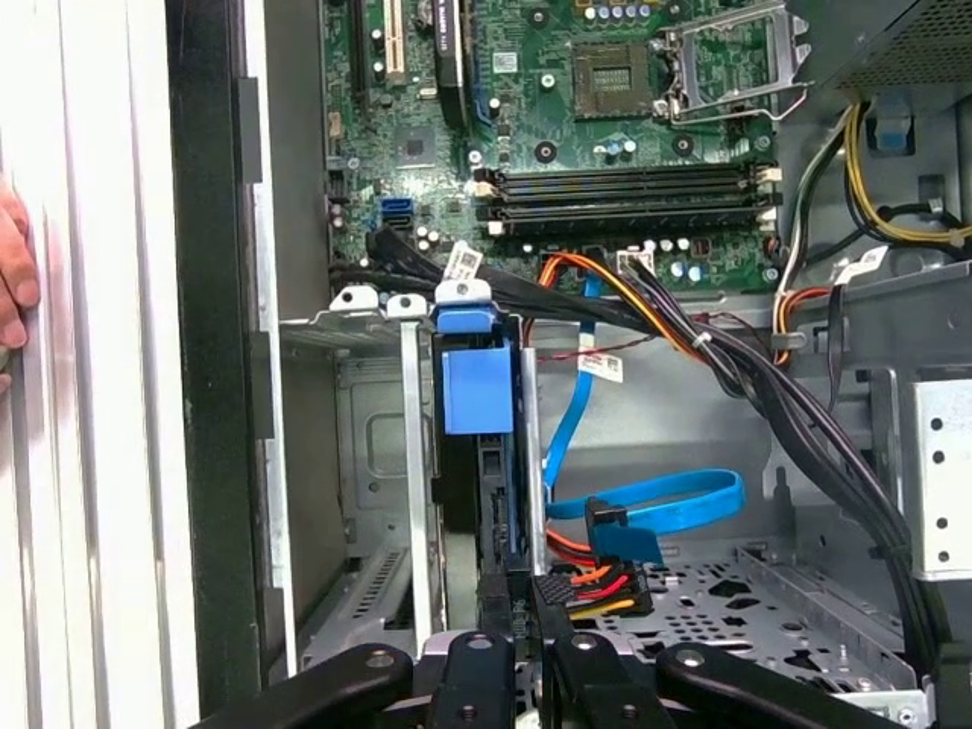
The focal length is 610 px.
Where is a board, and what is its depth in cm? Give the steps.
Position in the image: (608, 91)
Edge pixels: (327, 146), (773, 146)
Apparent size = 773 − 327 = 446 px
Real size ≈ 24.4 cm
Depth = focal length × real size ÷ apparent size = 610 × 24.4 ÷ 446 = 33.4 cm
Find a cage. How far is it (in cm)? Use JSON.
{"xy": [413, 503], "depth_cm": 19.1}
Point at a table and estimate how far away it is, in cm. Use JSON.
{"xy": [91, 457], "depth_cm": 35.2}
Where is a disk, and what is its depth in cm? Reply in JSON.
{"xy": [474, 388], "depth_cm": 18.8}
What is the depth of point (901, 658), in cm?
20.9
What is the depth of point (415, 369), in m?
0.192
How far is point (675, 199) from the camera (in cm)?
32.4
